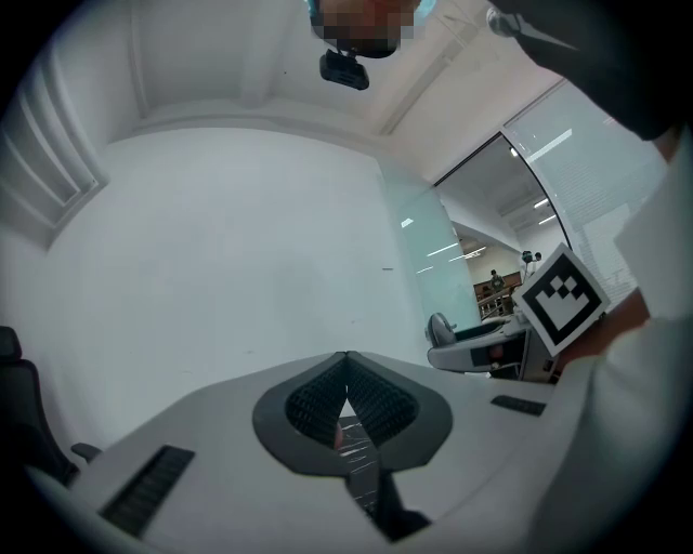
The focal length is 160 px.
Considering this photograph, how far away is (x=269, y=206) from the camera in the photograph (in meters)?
0.741

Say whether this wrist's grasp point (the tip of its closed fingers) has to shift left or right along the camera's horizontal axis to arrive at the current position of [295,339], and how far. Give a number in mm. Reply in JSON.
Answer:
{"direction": "left", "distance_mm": 223}

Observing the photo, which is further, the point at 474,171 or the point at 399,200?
the point at 474,171

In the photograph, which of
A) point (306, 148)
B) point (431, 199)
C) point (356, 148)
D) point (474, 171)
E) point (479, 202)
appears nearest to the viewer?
point (306, 148)

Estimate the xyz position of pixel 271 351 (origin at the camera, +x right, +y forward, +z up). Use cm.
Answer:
(-30.1, 58.5, -30.3)

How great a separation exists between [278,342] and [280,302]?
0.545ft

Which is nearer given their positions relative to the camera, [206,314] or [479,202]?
[206,314]

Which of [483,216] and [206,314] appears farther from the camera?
[483,216]

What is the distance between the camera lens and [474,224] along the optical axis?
2.627 metres

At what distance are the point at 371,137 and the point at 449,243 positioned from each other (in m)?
1.681

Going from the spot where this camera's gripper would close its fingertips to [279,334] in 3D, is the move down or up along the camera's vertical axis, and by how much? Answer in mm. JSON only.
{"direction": "down", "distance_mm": 190}

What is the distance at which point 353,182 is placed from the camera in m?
1.061

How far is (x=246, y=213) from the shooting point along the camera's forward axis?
2.228 ft

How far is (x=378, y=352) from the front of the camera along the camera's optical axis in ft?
2.580

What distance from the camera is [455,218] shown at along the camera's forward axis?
7.332 feet

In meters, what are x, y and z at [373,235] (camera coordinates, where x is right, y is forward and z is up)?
(0.165, 0.992, 0.251)

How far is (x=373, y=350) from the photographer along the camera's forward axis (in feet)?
2.552

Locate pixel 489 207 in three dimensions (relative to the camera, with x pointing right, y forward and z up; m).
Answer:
(2.924, 2.552, 1.399)

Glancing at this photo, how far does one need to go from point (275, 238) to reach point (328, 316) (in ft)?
1.439

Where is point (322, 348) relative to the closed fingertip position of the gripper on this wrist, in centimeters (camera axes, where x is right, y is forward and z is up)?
(-11.5, 56.6, -26.9)

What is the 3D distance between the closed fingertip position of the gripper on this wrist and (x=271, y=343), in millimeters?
615

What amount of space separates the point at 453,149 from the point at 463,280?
1470 mm

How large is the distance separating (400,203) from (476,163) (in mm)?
2141

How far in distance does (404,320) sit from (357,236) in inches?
22.52

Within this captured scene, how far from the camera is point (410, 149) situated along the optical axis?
1.698 metres

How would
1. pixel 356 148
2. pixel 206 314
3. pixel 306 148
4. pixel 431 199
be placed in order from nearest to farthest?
pixel 206 314 → pixel 306 148 → pixel 431 199 → pixel 356 148

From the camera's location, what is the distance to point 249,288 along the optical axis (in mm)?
613
